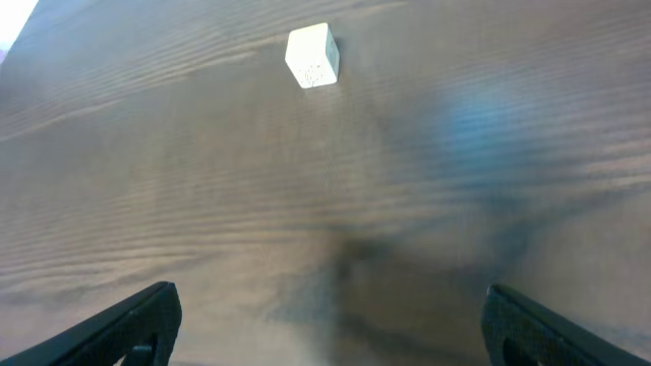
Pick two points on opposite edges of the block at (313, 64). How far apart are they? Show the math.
Physical span ≈ 4.2 cm
Edge pixels: (304, 27), (319, 85)
Apparent span = √((319 - 304)² + (85 - 27)²) = 60 px
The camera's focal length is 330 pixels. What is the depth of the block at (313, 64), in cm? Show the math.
Depth = focal length · physical span / apparent span = 330 · 4.2 / 60 = 23.1 cm
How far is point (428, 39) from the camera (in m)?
0.236
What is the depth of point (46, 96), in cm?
40.2
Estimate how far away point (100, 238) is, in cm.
26.3
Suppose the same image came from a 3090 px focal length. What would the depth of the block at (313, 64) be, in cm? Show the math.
Depth = focal length · physical span / apparent span = 3090 · 4.2 / 60 = 216.3 cm
